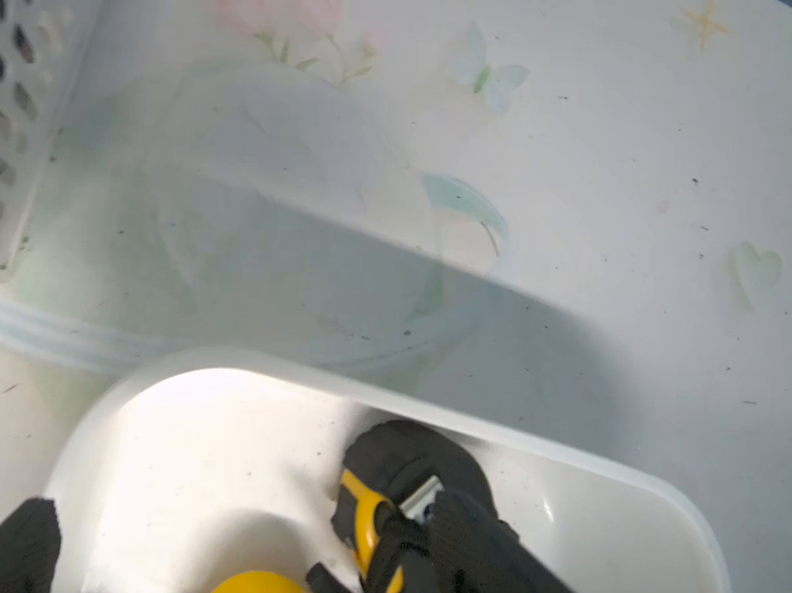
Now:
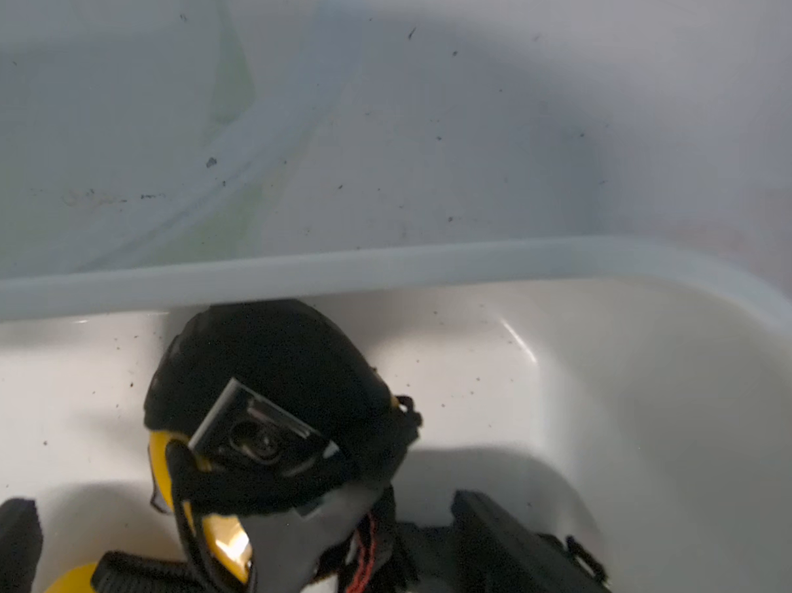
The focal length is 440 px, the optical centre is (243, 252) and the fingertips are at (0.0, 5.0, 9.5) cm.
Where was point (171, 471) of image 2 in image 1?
[376, 521]
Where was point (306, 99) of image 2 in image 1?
[466, 319]
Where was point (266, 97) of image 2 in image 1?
[447, 308]
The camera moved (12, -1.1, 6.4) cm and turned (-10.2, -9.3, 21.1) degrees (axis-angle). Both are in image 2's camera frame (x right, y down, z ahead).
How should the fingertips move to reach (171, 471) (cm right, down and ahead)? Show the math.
Same point in image 1: (376, 521)
Lens distortion: small
Without the rotation = (376, 521) rotated by (10.2, 9.3, -21.1) degrees = (520, 364)
Shift in x = 520 - 171 = 349 px
Pixels from centre = 520 - 243 = 277 px
Depth = (focal length * move right - pixels from centre * move ahead) / shift = (440 * 12 - 277 * 6.4) / 349 = (5280 - 1772.8) / 349 = 3507.2 / 349 = 10.0 cm
Right of the camera: about -1.6 cm
Down from the camera: about 4.7 cm
From the fingertips = (right, down, depth) - fingertips = (-1.6, 4.7, 10.0) - (0.0, 5.0, 9.5) = (-1.6, -0.3, 0.5) cm
Would the fingertips close on that exact spot? maybe
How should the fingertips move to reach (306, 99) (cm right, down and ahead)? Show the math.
Same point in image 1: (466, 319)
Lens distortion: small
Without the rotation = (466, 319) rotated by (10.2, 9.3, -21.1) degrees = (561, 137)
Shift in x = 561 - 306 = 255 px
Pixels from centre = 561 - 243 = 318 px
Depth = (focal length * move right - pixels from centre * move ahead) / shift = (440 * 12 - 318 * 6.4) / 255 = (5280 - 2035.2) / 255 = 3244.8 / 255 = 12.7 cm
Right of the camera: about 1.8 cm
Down from the camera: about -4.2 cm
From the fingertips = (right, down, depth) - fingertips = (1.8, -4.2, 12.7) - (0.0, 5.0, 9.5) = (1.8, -9.2, 3.2) cm
Would the fingertips close on that exact spot? no
